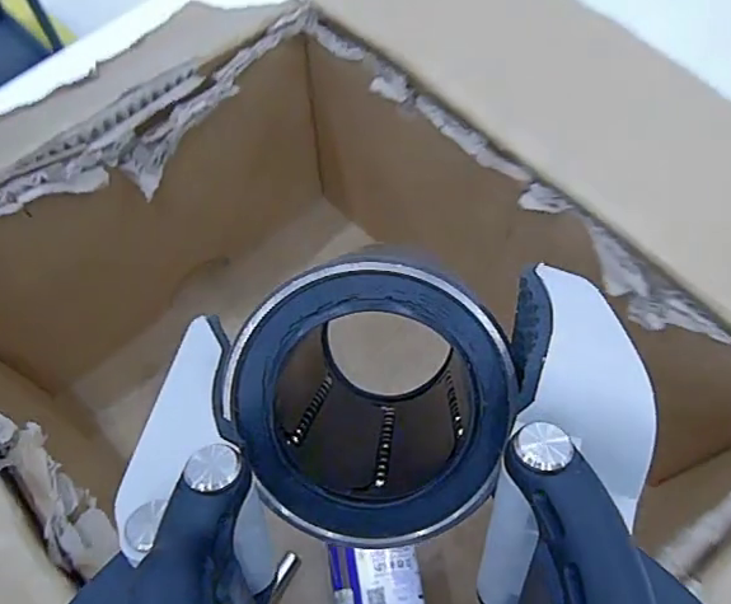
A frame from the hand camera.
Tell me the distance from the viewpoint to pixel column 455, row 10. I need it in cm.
30.8

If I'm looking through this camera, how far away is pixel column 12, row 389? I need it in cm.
29.1

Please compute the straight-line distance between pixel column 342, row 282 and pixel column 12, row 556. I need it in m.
0.153

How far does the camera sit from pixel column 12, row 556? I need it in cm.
19.6

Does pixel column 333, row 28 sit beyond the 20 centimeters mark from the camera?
Yes.

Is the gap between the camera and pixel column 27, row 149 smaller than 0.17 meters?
No.

